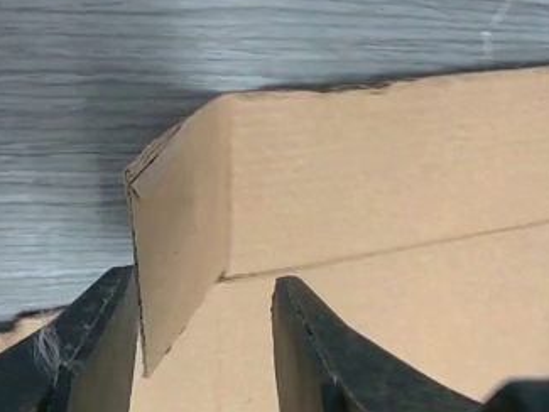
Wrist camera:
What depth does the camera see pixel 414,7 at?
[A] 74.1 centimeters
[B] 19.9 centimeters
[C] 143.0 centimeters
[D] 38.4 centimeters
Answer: B
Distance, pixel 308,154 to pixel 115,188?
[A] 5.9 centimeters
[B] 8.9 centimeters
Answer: A
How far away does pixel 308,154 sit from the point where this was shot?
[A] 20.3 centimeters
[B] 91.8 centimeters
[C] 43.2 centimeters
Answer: A
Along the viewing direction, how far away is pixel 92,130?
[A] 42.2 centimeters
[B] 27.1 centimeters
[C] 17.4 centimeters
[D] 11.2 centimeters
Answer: C
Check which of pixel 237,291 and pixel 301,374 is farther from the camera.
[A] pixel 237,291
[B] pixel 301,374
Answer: A
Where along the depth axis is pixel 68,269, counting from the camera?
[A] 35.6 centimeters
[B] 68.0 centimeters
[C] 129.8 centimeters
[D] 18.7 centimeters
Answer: D
